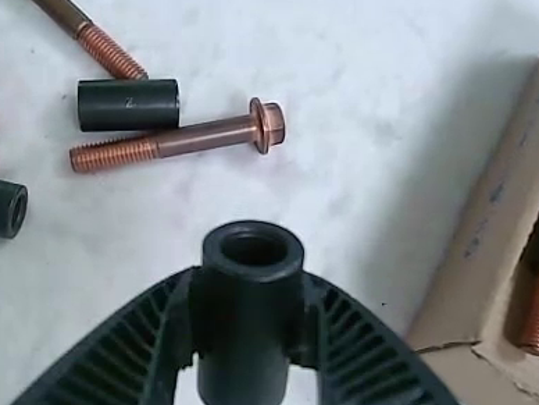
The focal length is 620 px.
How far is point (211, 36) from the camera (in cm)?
23.5
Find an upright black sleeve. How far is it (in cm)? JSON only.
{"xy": [249, 350], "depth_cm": 12.2}
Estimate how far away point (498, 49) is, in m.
0.258
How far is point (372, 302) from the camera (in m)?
0.212
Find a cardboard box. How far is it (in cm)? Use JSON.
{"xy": [525, 128], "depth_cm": 22.1}
